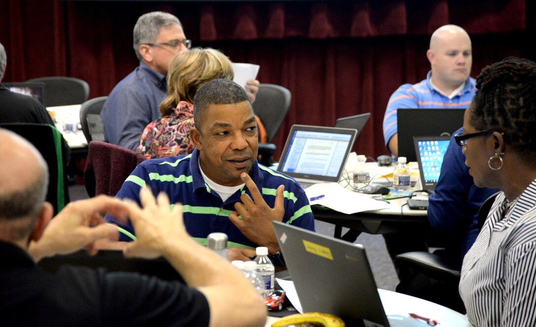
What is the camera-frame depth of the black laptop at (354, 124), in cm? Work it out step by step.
Opposite edges: (335, 120), (361, 132)
Actual span across the view ≈ 16.9 cm
Span in the image = sqrt((361 - 335)^2 + (132 - 120)^2) = 29 px
Focal length ≈ 620 px
Depth = focal length * actual span / span in the image = 620 * 16.9 / 29 = 361.3 cm
